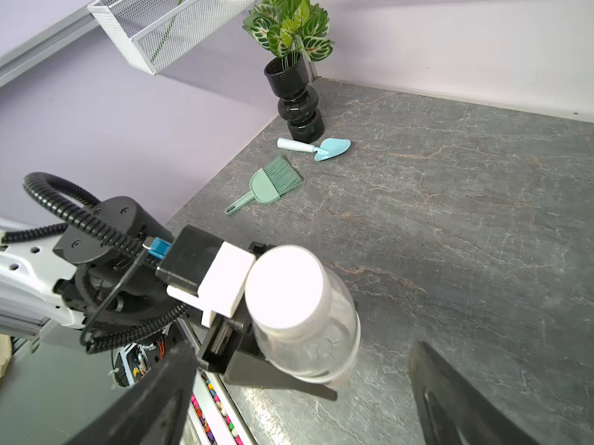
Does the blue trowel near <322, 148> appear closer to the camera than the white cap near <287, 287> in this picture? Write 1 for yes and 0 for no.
0
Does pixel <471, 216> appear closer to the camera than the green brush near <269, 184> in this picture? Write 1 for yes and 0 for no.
1
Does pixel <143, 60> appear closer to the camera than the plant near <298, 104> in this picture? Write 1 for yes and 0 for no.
1
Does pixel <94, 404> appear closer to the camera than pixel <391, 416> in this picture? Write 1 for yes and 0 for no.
0
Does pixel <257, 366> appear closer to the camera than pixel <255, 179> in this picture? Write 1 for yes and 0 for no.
1
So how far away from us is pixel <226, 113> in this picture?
69.8 cm
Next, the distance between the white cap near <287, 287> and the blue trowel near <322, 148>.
52.8 cm
